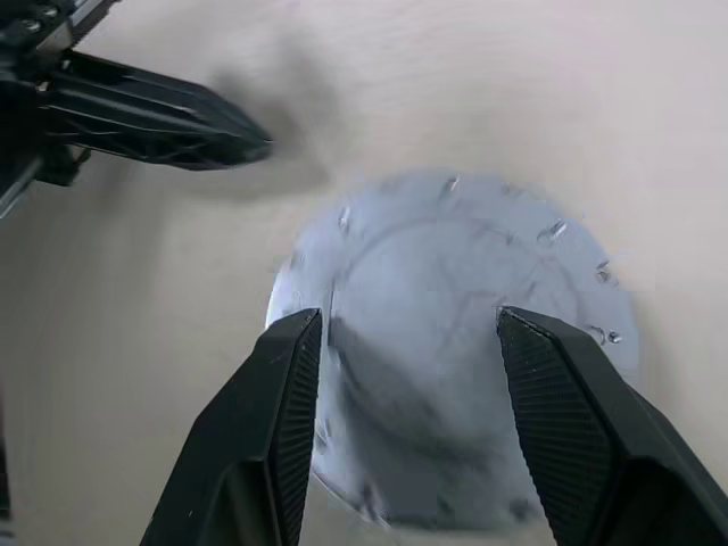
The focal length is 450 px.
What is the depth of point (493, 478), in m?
0.088
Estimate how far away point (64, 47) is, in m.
0.153
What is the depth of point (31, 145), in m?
0.150
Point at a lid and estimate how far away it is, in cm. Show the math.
Location: (455, 340)
Edges: (334, 492), (546, 204)
Apparent size = √((546 − 334)² + (492 − 204)²) = 358 px
Actual size ≈ 8.5 cm
Depth = focal length × actual size / apparent size = 450 × 8.5 / 358 = 10.7 cm
